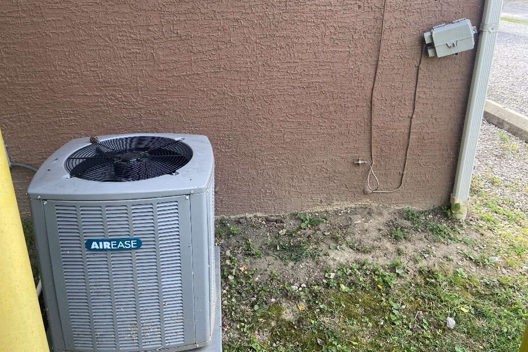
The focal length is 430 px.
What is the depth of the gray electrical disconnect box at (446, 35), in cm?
310.7
